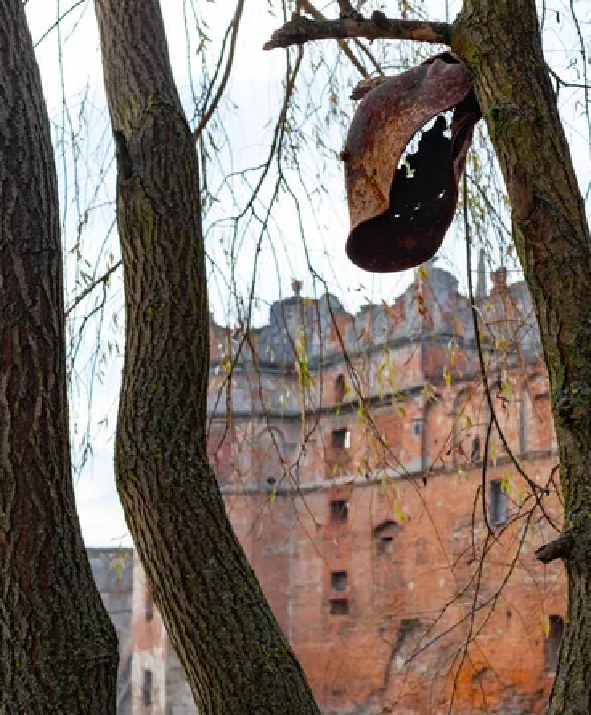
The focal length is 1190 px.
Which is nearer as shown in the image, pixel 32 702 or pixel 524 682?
pixel 32 702

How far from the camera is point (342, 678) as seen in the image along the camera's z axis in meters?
18.9

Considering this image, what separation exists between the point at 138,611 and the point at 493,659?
6523 mm

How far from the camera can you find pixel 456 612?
710 inches

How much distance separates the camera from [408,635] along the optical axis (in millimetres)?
17494

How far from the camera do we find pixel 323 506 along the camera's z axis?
19.8m

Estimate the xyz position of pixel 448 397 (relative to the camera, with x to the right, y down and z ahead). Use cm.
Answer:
(224, 59, 1726)

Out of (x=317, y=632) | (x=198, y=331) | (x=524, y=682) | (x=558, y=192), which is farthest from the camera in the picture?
(x=317, y=632)

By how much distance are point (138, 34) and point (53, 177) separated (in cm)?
39

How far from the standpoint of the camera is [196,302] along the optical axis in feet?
7.33

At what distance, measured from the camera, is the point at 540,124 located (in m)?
1.82

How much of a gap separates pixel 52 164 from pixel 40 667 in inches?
37.1

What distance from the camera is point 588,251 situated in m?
1.78

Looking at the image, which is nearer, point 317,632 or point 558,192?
point 558,192

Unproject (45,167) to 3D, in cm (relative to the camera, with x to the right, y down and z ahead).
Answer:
(-47, -36, 224)

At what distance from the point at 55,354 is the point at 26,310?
0.09m

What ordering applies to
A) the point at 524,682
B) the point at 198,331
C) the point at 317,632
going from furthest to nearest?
the point at 317,632 → the point at 524,682 → the point at 198,331

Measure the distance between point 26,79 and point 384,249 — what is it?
0.76 meters

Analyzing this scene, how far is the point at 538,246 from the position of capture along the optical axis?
1765 mm

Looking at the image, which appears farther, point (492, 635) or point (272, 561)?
point (272, 561)

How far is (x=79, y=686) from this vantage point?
1936mm

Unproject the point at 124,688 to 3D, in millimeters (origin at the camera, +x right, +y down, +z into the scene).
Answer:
(-3259, 6302, 22444)

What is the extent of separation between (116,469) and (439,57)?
2.97 ft
